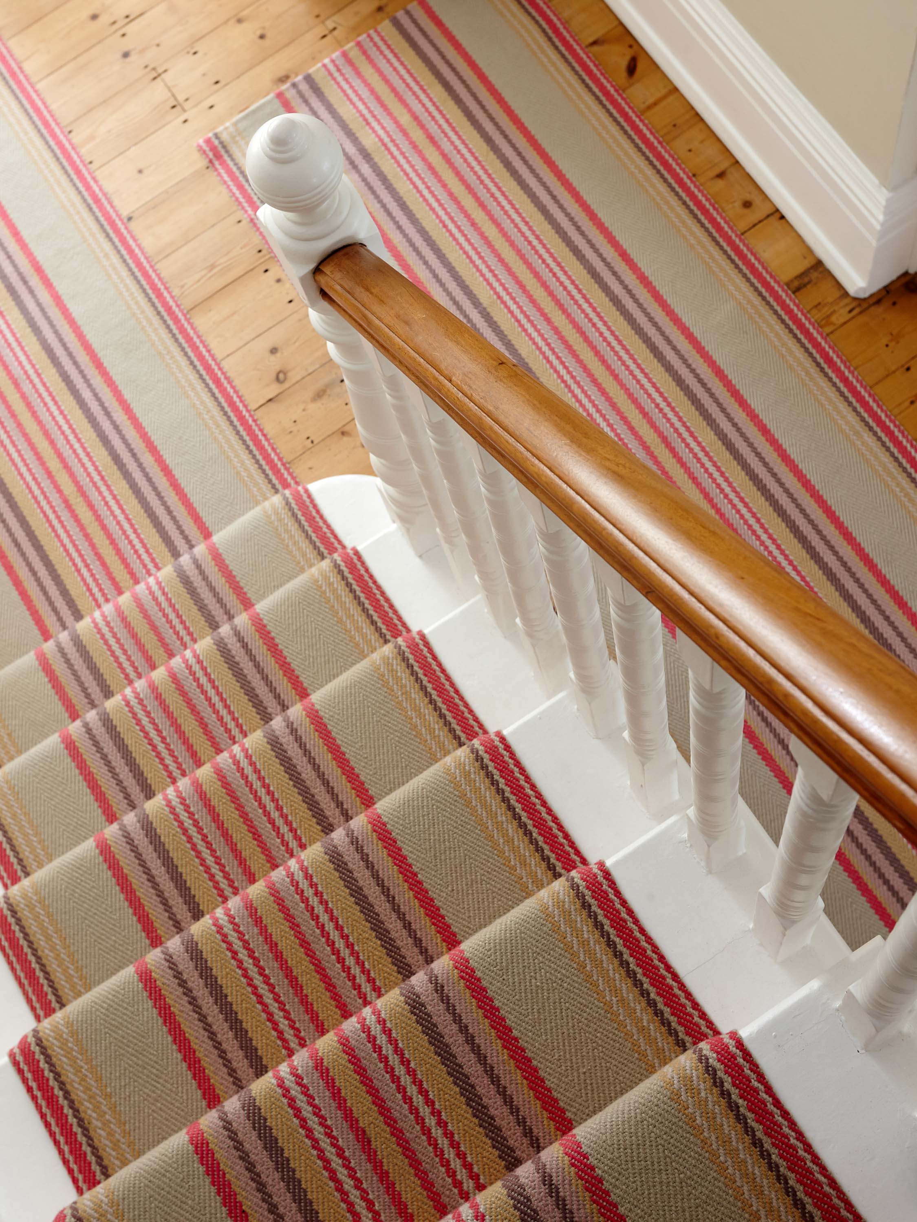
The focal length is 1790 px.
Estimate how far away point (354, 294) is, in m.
1.879
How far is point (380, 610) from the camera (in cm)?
255.2
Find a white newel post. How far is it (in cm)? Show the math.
Location: (301, 247)
Edges: (279, 115), (418, 551)
Size in pixels = sqrt((418 - 279)**2 + (551 - 115)**2) = 458 px
Actual size ~ 49.2 cm
Depth = focal length * actual size / size in pixels = 1790 * 49.2 / 458 = 192.3 cm
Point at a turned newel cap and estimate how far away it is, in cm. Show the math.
Location: (294, 163)
Edges: (248, 149), (340, 175)
Size in pixels = sqrt((340 - 248)**2 + (175 - 149)**2) = 96 px
Actual size ~ 9.8 cm
Depth = focal length * actual size / size in pixels = 1790 * 9.8 / 96 = 182.7 cm
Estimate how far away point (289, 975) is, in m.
2.226
